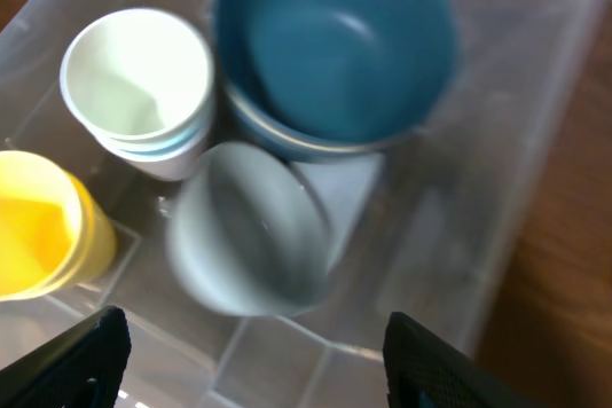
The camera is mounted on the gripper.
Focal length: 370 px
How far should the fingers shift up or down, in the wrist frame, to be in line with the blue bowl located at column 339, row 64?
up by 4.8 cm

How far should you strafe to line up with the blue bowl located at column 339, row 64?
right by 7.4 cm

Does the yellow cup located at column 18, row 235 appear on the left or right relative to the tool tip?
left

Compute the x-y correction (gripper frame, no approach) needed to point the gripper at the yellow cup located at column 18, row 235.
left by 15.5 cm / down by 4.9 cm

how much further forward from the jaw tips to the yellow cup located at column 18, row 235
14.1 cm

